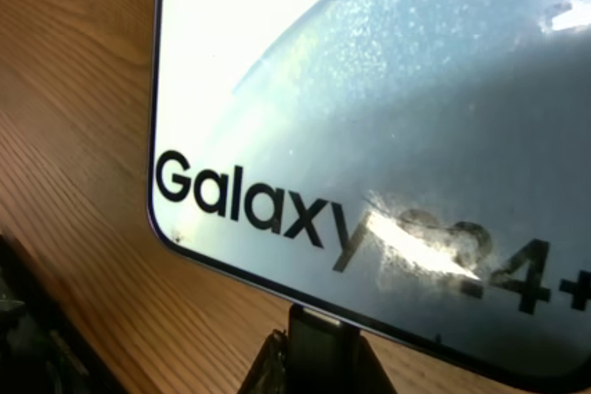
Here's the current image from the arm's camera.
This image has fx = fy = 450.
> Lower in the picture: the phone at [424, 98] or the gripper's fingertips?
the gripper's fingertips
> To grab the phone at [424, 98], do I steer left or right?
right
